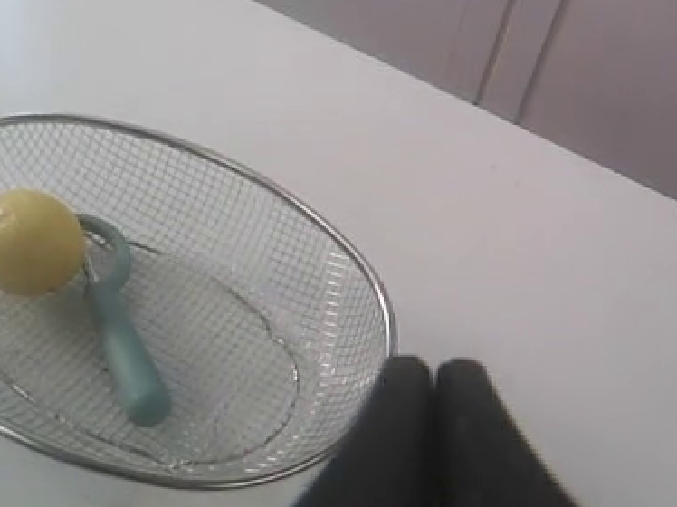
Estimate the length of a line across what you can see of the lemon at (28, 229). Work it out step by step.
Actual size ≈ 5.9 cm
Opposite edges: (28, 189), (28, 294)
Apparent size = 294 - 189 = 105 px
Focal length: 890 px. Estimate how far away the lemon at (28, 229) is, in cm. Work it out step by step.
Depth = focal length × actual size / apparent size = 890 × 5.9 / 105 = 50.0 cm
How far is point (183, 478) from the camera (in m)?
0.407
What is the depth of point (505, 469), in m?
0.087
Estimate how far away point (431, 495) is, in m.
0.096
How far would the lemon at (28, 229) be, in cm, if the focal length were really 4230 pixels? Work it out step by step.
Depth = focal length × actual size / apparent size = 4230 × 5.9 / 105 = 237.7 cm
